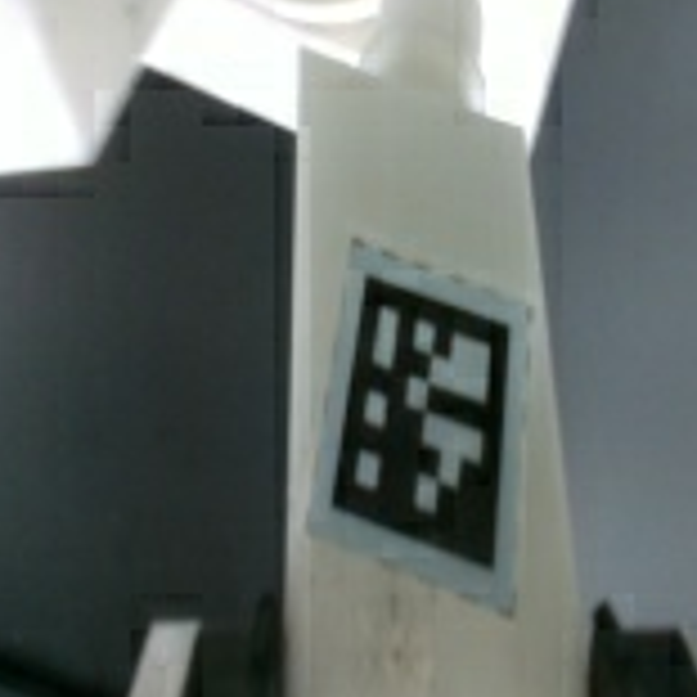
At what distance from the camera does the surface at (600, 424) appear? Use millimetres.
The depth is 279 millimetres.
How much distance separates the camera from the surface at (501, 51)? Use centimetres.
Around 18.0 centimetres.
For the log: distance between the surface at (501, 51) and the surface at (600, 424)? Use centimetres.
It's about 13.1 centimetres.
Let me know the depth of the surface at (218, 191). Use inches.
The surface at (218, 191) sits about 10.2 inches away.
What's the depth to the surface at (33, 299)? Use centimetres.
30.3 centimetres, roughly.
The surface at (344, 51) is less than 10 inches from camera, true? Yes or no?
yes
